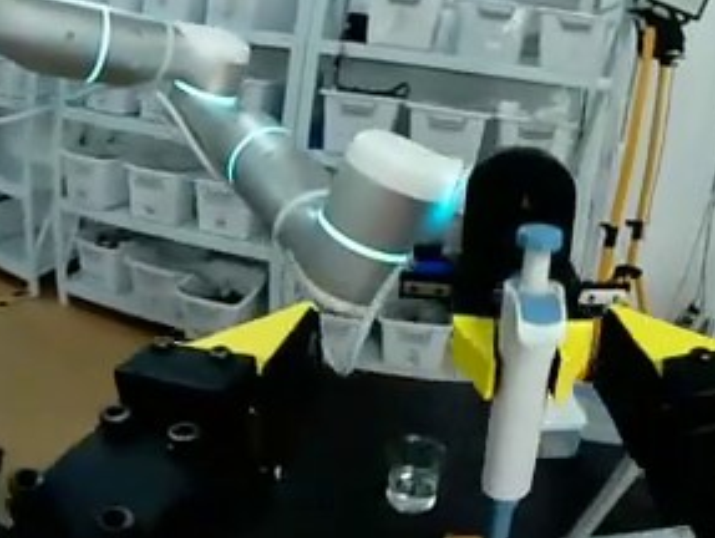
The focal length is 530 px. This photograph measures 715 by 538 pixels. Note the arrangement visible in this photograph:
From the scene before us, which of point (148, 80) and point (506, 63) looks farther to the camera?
point (506, 63)

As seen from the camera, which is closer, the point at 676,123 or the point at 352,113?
the point at 352,113

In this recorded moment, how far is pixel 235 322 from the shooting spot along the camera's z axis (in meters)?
2.059

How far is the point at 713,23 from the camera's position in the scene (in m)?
1.953

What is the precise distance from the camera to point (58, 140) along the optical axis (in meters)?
2.110

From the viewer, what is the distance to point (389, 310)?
2338mm

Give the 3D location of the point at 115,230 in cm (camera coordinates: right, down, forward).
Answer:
(-125.4, -12.3, 252.9)

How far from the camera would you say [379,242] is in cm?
46.1

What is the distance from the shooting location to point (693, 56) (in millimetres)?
2027

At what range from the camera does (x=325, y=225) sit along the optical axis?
481 millimetres

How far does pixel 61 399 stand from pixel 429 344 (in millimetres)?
1474

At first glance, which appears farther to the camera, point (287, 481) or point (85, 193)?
point (85, 193)

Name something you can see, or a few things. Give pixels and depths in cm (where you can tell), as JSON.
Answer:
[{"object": "pipette", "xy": [521, 367], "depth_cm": 19.8}, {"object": "beaker", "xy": [417, 476]}]

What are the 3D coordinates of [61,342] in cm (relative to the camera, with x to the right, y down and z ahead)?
(-132.5, 41.2, 208.4)

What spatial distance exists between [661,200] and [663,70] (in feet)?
2.566

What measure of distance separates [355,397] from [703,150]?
90.59 inches

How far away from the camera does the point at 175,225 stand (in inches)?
85.53

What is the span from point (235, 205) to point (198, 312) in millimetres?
460
